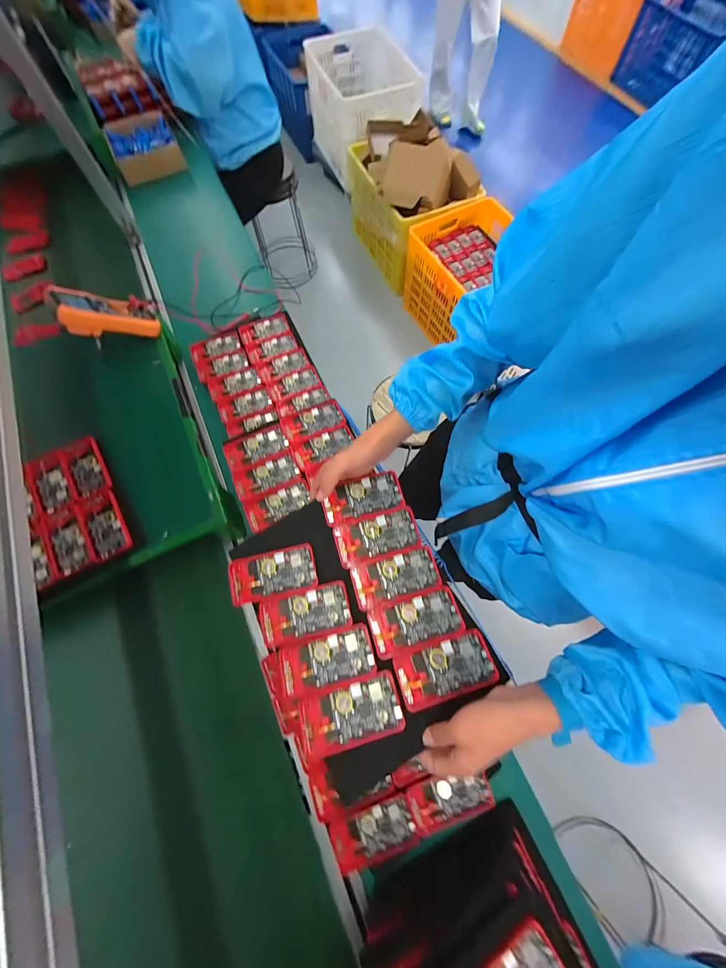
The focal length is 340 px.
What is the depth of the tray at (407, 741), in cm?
45.9
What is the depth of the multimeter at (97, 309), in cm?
68.3
